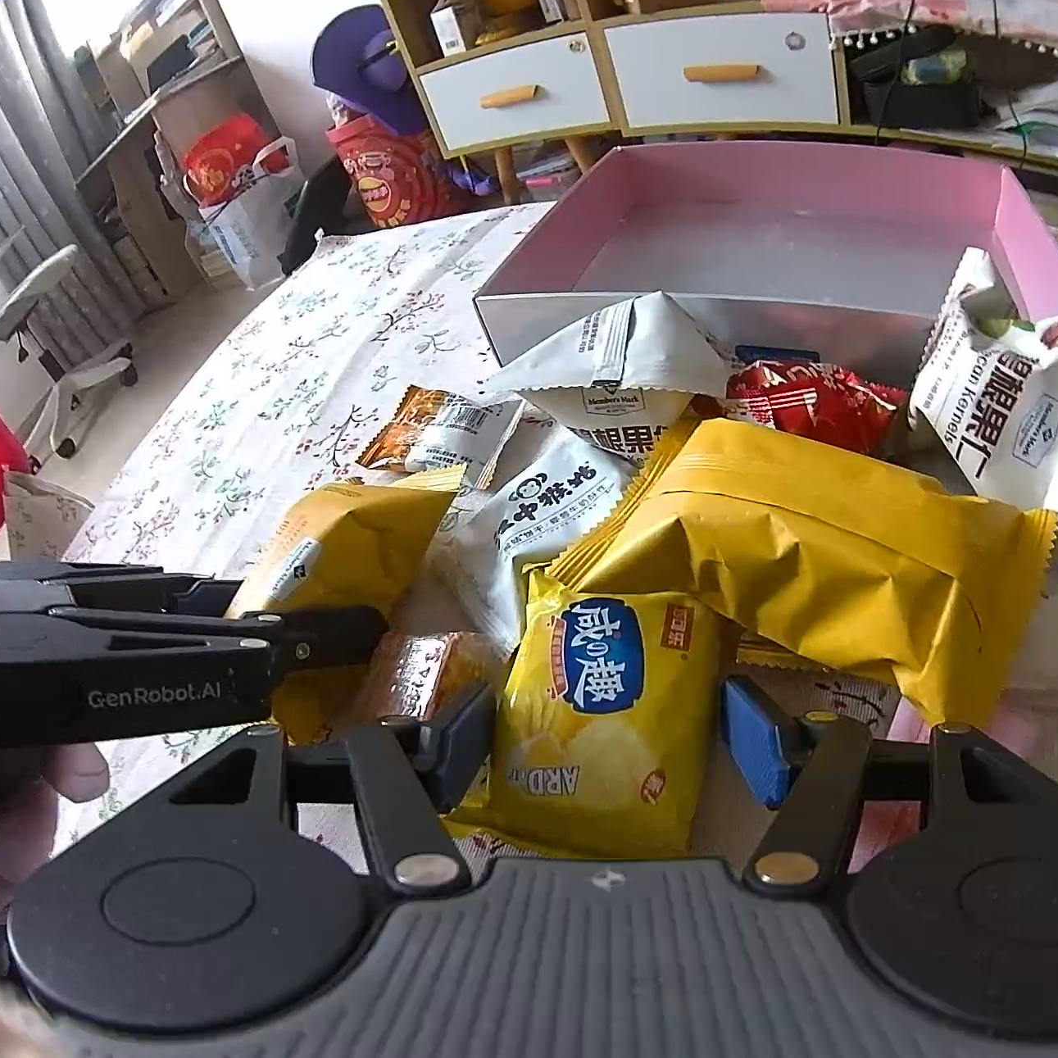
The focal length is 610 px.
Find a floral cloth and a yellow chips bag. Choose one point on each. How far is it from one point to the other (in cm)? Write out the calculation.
Floral cloth: pixel (280, 412), depth ≈ 33.3 cm
Yellow chips bag: pixel (608, 701), depth ≈ 14.8 cm
Difference across the image ≈ 23.6 cm
Depth difference = 33.3 - 14.8 = 18.5 cm
Total distance = sqrt(difference across the image^2 + depth difference^2) = sqrt(23.6^2 + 18.5^2) = 30.0 cm
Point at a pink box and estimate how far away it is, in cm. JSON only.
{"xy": [831, 249], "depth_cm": 29.1}
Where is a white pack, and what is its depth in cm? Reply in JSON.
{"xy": [621, 371], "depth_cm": 17.6}
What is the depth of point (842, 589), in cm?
12.1
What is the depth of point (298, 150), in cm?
135.8
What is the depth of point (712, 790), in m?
0.151
